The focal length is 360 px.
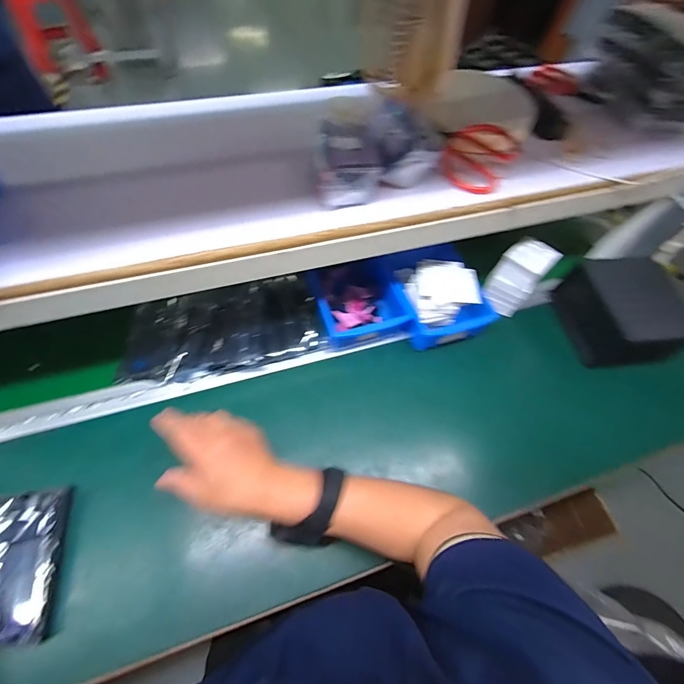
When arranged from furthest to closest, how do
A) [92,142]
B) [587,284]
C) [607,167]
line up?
1. [587,284]
2. [607,167]
3. [92,142]

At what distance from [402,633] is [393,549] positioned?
0.455ft

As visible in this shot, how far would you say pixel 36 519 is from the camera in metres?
0.420

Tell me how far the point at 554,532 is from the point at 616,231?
2.704ft

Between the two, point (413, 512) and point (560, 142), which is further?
point (560, 142)

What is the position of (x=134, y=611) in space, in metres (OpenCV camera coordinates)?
(-0.238, 0.309, 0.402)

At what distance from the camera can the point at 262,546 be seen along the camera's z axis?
0.429 m

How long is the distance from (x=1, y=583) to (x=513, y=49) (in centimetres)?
184.4

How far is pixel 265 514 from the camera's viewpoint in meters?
0.357

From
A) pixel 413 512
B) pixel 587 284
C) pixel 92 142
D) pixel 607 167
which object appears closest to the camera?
pixel 413 512

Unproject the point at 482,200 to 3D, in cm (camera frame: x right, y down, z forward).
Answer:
(17.8, -18.1, 46.4)

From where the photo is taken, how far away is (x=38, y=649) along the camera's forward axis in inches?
14.46

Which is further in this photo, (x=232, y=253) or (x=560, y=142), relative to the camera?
(x=560, y=142)

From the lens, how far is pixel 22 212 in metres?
0.356

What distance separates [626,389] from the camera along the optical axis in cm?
57.4

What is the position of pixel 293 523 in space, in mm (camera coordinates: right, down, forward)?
(-50, 184, 360)

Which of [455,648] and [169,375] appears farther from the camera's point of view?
[169,375]

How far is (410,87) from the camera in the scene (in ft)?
1.676

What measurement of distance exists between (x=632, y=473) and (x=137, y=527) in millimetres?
1138

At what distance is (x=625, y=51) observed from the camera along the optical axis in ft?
1.825

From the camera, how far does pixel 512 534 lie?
3.595 ft

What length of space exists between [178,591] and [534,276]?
2.141ft

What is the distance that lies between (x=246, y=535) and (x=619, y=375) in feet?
1.999
